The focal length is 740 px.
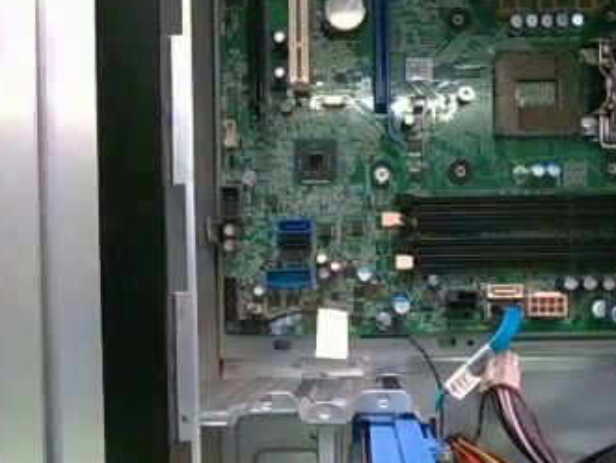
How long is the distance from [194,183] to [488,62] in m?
0.203

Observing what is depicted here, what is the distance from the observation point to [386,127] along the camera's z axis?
37.3cm

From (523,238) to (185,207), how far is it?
0.635 feet

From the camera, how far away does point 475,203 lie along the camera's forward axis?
0.361 m

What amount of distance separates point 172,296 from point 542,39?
245mm

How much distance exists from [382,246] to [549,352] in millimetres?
101

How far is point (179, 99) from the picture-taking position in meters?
0.226

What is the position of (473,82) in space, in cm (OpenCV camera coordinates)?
(8.2, -7.3, 37.1)

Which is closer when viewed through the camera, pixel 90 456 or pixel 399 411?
pixel 399 411

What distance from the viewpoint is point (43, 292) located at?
0.398m

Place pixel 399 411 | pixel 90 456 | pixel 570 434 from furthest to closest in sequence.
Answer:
pixel 90 456, pixel 570 434, pixel 399 411

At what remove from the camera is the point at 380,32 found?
0.375 meters

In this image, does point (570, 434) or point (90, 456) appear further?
point (90, 456)

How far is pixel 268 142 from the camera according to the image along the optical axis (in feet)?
1.233

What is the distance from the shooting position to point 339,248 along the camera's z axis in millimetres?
368

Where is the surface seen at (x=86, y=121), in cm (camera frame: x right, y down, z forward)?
(-11.7, -5.7, 40.3)

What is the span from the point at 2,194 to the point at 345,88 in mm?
191

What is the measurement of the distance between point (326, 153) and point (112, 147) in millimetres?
167

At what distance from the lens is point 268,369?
370 mm

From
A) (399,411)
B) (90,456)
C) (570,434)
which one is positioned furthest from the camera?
(90,456)

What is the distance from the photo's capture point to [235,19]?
1.258ft

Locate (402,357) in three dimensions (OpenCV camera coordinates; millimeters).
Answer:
(48, 65, 369)
